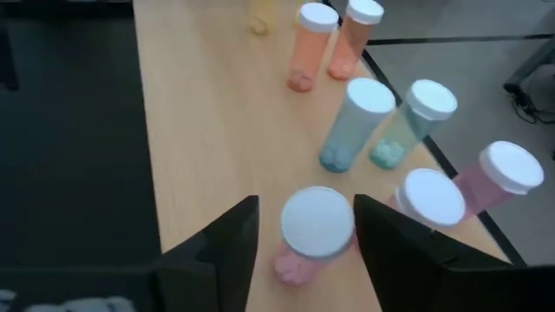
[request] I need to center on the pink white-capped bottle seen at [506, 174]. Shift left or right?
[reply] Right
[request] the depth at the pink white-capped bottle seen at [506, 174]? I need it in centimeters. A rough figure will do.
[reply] 13 centimetres
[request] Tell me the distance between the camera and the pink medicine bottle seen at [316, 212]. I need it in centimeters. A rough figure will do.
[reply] 10 centimetres
